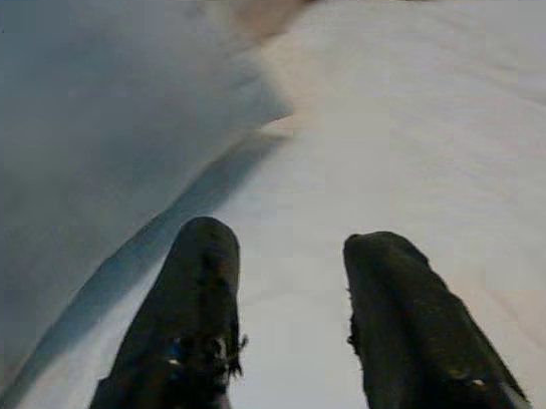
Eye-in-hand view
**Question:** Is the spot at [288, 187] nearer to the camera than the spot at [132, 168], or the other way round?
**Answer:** The spot at [132, 168].

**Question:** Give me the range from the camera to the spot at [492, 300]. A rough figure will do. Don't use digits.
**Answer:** Two hundred eighty-four millimetres.

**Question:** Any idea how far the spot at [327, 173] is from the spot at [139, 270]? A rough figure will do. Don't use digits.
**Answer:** Two hundred three millimetres.

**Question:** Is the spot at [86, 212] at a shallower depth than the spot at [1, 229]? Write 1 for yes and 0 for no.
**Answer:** 0

